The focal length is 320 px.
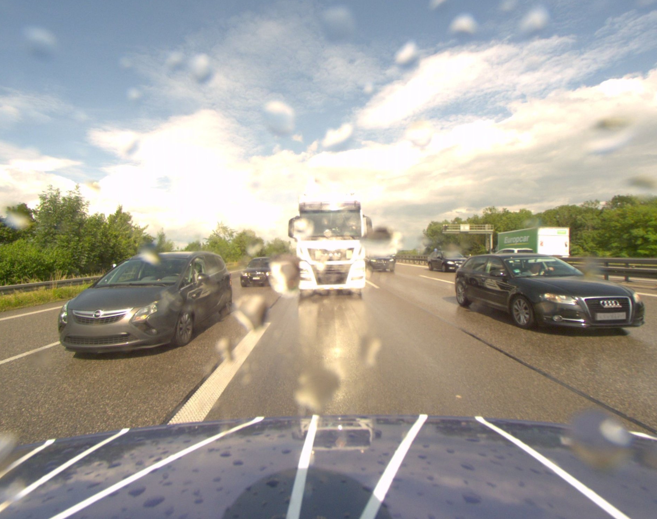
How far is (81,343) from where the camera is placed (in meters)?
4.31

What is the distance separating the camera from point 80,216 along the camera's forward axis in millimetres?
18759

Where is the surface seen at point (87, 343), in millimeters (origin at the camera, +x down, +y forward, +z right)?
(1172, 4327, -3377)

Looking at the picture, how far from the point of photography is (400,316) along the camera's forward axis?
26.5ft

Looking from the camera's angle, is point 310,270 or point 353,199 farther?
point 353,199

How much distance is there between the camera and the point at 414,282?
631 inches

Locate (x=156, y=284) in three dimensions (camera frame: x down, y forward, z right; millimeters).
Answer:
(563, 6879, -3802)

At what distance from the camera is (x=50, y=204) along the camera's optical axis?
55.8ft

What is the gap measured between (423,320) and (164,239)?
3109 centimetres

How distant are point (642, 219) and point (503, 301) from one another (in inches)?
2051

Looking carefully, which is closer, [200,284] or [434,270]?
[200,284]

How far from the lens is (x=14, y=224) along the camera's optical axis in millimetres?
21752

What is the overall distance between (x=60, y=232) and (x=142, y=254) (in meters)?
8.17

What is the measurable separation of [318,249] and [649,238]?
55.1 metres

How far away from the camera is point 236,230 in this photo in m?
64.9

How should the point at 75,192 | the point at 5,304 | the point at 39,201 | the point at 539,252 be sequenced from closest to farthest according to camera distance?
the point at 5,304 < the point at 39,201 < the point at 75,192 < the point at 539,252

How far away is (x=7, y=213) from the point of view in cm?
2404

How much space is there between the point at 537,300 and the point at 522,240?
27.6 m

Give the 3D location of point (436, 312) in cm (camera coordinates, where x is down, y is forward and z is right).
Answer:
(139, 845, 280)

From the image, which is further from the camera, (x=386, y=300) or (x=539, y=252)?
(x=539, y=252)

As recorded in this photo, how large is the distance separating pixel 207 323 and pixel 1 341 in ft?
14.5

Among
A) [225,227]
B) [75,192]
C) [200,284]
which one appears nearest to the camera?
[200,284]

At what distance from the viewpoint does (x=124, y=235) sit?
86.4 ft
